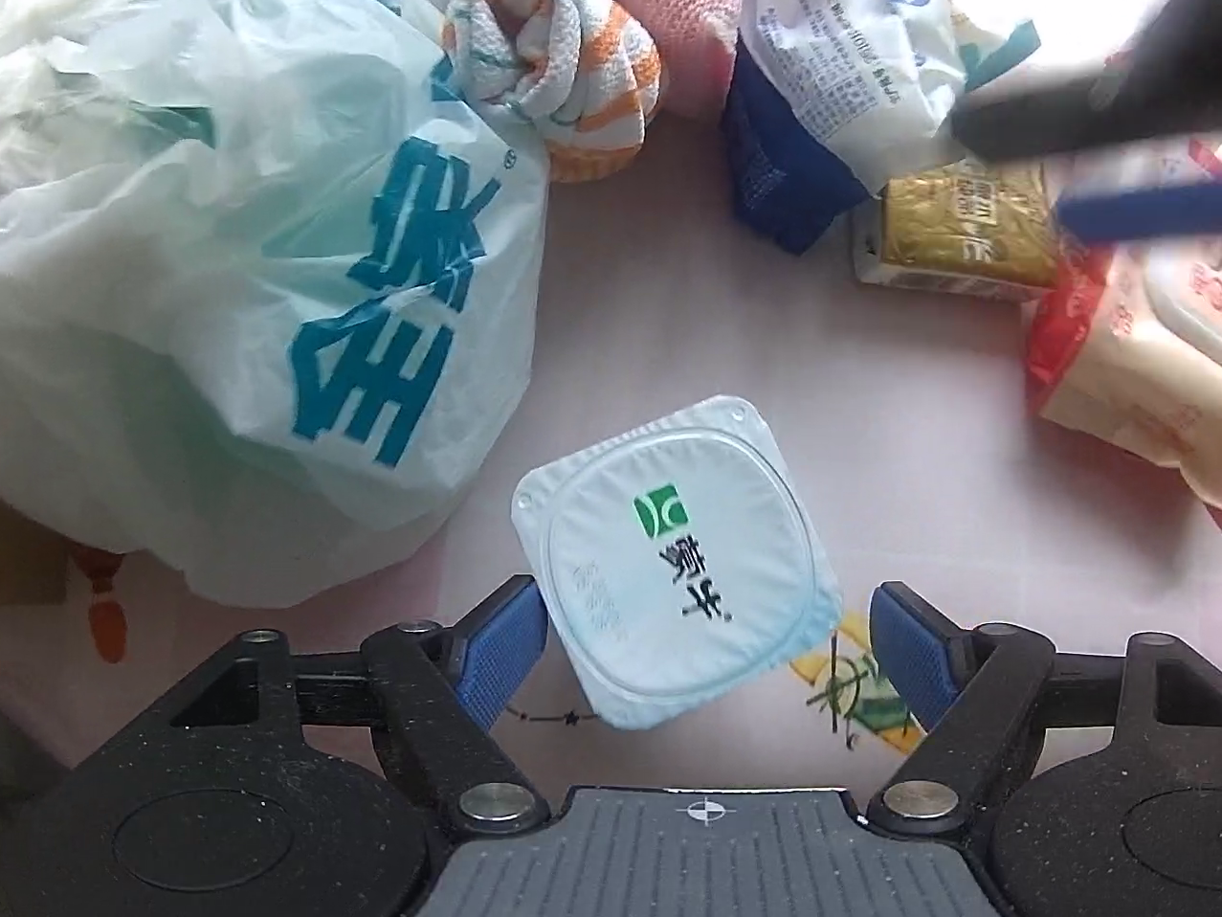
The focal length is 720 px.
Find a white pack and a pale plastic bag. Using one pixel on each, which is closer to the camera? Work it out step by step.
White pack: at (676, 554), depth: about 12.6 cm
Pale plastic bag: at (239, 256), depth: about 9.6 cm
Depths: 9.6 < 12.6
Closer: pale plastic bag
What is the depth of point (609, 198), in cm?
23.5
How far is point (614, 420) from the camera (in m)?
0.223
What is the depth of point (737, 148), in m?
0.220
